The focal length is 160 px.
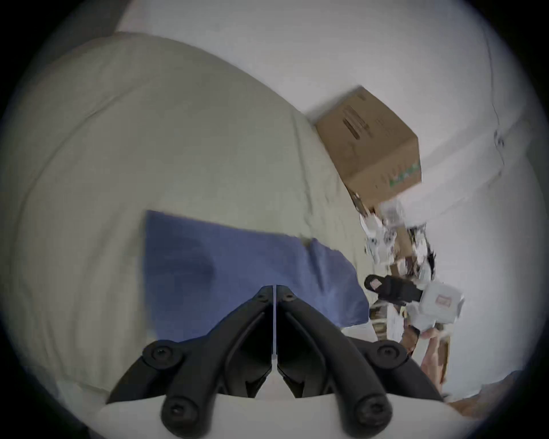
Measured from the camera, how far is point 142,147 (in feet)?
0.520

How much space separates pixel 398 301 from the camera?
20.7 cm

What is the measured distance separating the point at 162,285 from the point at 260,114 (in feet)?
1.776

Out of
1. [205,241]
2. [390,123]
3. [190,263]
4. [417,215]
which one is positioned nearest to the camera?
[190,263]

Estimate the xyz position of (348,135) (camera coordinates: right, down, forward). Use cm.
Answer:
(44.9, -52.0, 84.4)

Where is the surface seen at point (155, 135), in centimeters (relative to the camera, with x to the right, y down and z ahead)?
(-17.9, -12.8, 17.9)

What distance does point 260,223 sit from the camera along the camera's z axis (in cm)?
25.7

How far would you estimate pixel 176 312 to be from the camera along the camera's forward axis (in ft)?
0.402

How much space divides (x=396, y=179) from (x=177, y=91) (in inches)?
44.89

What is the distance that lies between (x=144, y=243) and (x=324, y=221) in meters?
0.398

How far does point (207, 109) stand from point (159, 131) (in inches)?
5.99

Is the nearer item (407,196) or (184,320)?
(184,320)

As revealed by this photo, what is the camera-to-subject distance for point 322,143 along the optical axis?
0.932m

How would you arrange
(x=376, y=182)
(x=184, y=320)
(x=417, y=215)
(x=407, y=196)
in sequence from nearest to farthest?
(x=184, y=320)
(x=376, y=182)
(x=407, y=196)
(x=417, y=215)

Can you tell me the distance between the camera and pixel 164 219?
0.154 m

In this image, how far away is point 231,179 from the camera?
0.253 metres

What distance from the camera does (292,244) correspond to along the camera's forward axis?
274mm

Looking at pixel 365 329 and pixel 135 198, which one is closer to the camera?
pixel 135 198

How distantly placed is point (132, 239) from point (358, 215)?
0.859 meters

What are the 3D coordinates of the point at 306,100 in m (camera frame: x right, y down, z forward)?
(0.216, -0.830, 0.918)

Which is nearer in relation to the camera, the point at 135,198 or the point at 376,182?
the point at 135,198

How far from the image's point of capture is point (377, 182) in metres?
0.841

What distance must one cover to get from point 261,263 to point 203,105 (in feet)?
1.169
